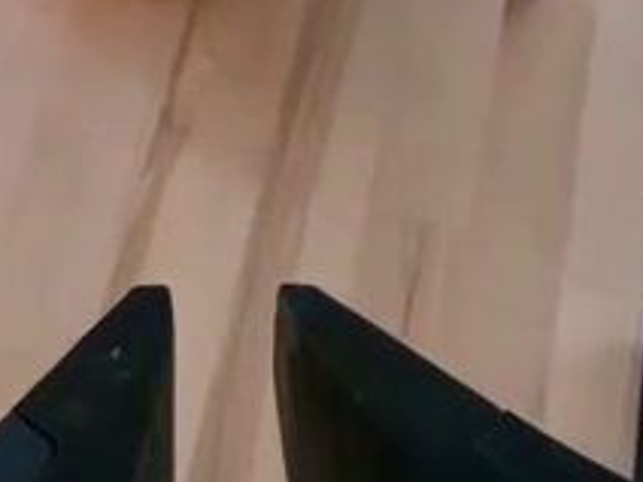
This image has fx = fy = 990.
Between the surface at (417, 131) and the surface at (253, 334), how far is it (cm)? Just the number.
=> 11.8
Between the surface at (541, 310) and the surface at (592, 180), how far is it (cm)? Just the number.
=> 6.9
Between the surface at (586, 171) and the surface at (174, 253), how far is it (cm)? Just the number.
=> 19.7
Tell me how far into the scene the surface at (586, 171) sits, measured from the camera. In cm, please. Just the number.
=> 46.5
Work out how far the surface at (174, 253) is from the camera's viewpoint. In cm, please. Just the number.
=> 37.9
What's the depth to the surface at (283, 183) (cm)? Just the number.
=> 40.4
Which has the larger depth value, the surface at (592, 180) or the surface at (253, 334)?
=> surface at (592, 180)
